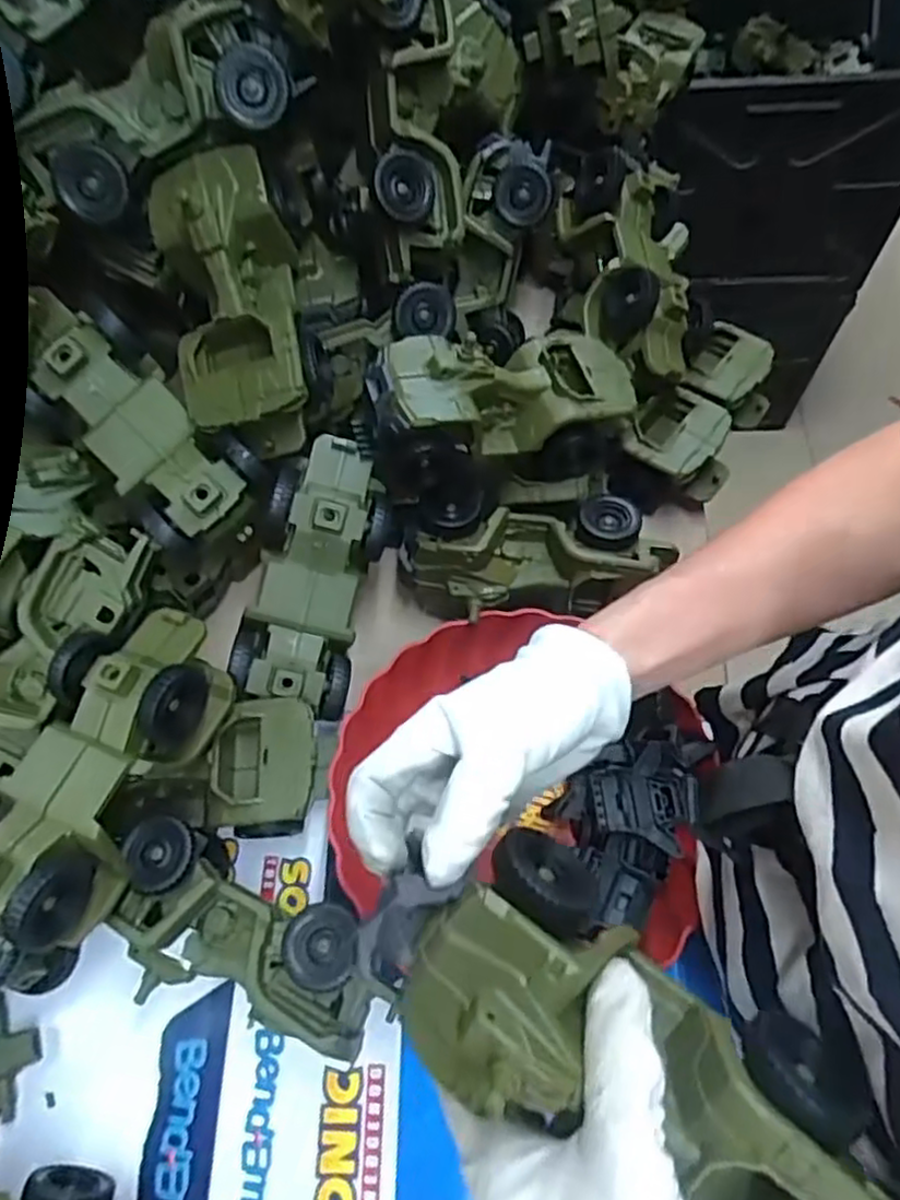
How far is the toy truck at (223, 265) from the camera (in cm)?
47.2
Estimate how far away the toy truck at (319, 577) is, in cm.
52.6
